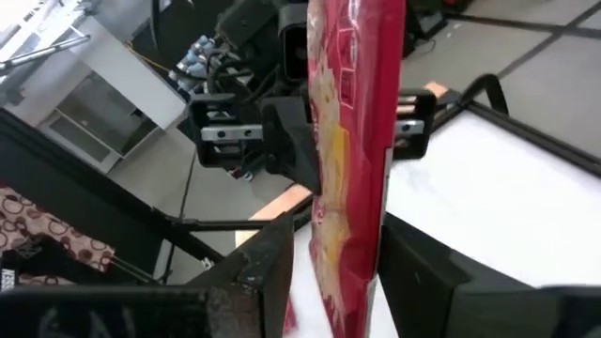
finger alignment to the packet at <352, 141> = 5 mm to the right / 32 mm up
